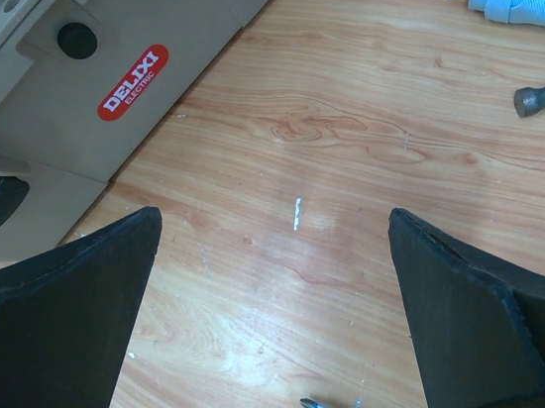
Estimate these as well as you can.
Question: Along the approach direction, how far must the gripper still advance to reach the red label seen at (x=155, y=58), in centimetres? No need to be exact. Say it as you would aloud.
Answer: nineteen centimetres

Question: How far does the black recessed handle seen at (x=0, y=195) sit from the gripper fingertips, in centimetres? No need to be exact. Say it as you would aloud.
Answer: twenty-two centimetres

Question: teleop check: sideways distance from claw to the red label, in centimetres? No need to be exact. Say it as you would aloud.
Answer: left eleven centimetres

